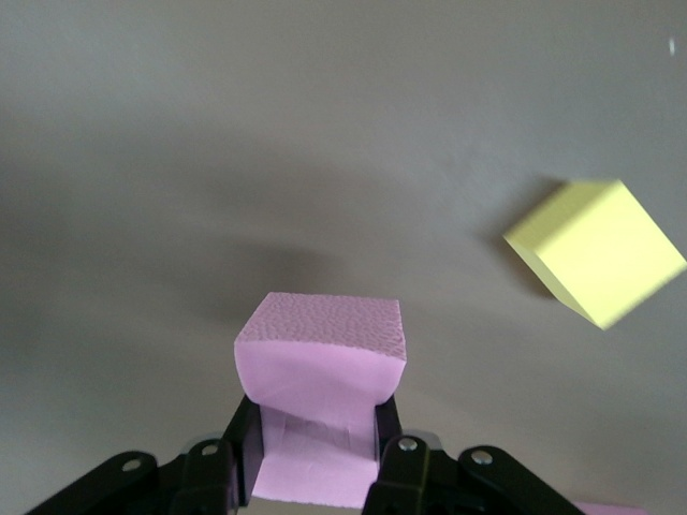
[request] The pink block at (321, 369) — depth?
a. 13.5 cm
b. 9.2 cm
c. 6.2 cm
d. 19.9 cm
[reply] a.
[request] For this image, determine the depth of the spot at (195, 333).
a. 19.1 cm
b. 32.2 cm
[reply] b.
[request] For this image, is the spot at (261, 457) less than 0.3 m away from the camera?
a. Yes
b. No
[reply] a.
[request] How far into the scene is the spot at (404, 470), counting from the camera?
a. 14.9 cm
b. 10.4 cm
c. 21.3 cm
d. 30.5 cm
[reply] b.
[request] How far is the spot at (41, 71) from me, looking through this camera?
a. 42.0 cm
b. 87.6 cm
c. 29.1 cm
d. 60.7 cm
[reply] c.
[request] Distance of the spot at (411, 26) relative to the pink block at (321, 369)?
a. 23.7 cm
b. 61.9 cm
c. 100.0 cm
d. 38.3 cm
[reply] a.
